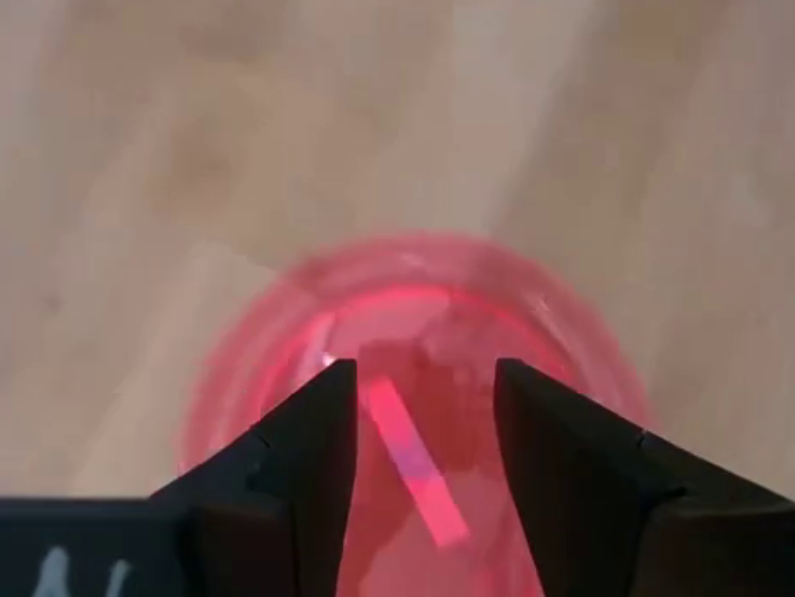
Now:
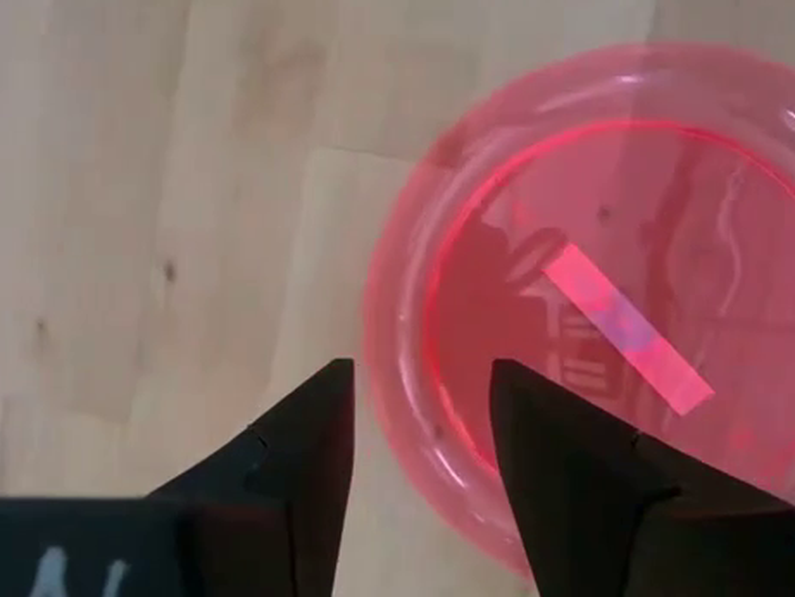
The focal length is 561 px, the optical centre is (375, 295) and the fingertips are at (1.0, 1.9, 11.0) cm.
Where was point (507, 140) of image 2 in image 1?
[356, 281]
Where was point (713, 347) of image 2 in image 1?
[474, 493]
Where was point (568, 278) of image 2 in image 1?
[378, 409]
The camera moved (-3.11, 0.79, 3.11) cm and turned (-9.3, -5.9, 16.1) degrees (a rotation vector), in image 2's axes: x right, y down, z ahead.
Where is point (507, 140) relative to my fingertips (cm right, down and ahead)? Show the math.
In image 1: (356, 281)
Lens distortion: small
Without the rotation = (356, 281) rotated by (9.3, 5.9, -16.1) degrees = (397, 188)
Parallax in x = 397 - 507 = -110 px
Pixels from centre = 397 - 375 = 22 px
Depth = (focal length · move right - pixels from centre · move ahead) / parallax = (561 · (-3.11) - 22 · 3.11) / (-110) = (-1744.71 - 68.42) / (-110) = -1813.13 / (-110) = 16.5 cm
Right of the camera = (x - centre x) · depth / focal length = (507 - 375) · 16.5 / 561 = 3.9 cm
Down from the camera = (y - centre y) · depth / focal length = (140 - 295) · 16.5 / 561 = -4.6 cm
From the fingertips = (right, down, depth) - fingertips = (3.9, -4.6, 16.5) - (1.0, 1.9, 11.0) = (2.9, -6.5, 5.5) cm
Between the fingers? no
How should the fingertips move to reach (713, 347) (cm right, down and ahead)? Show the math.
In image 1: (474, 493)
Lens distortion: small
Without the rotation = (474, 493) rotated by (9.3, 5.9, -16.1) degrees = (568, 358)
Parallax in x = 568 - 713 = -145 px
Pixels from centre = 568 - 375 = 193 px
Depth = (focal length · move right - pixels from centre · move ahead) / parallax = (561 · (-3.11) - 193 · 3.11) / (-145) = (-1744.71 - 600.23) / (-145) = -2344.94 / (-145) = 16.2 cm
Right of the camera = (x - centre x) · depth / focal length = (713 - 375) · 16.2 / 561 = 9.8 cm
Down from the camera = (y - centre y) · depth / focal length = (347 - 295) · 16.2 / 561 = 1.5 cm
From the fingertips = (right, down, depth) - fingertips = (9.8, 1.5, 16.2) - (1.0, 1.9, 11.0) = (8.8, -0.4, 5.2) cm
Between the fingers? no
